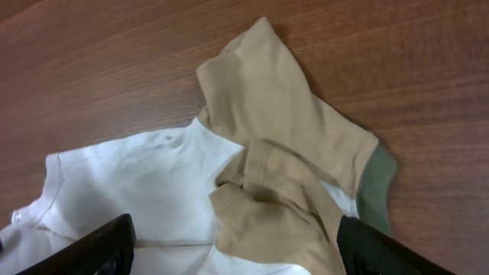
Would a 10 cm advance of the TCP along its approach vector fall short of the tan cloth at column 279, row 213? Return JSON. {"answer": false}
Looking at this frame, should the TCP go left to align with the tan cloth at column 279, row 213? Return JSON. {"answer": false}
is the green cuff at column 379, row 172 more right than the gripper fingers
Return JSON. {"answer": true}
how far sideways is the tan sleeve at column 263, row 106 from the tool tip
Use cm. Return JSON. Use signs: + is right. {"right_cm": 1.6}
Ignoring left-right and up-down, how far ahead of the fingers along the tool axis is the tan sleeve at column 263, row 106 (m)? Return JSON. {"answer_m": 0.110}
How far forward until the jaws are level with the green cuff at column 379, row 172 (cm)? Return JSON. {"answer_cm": 5.7}
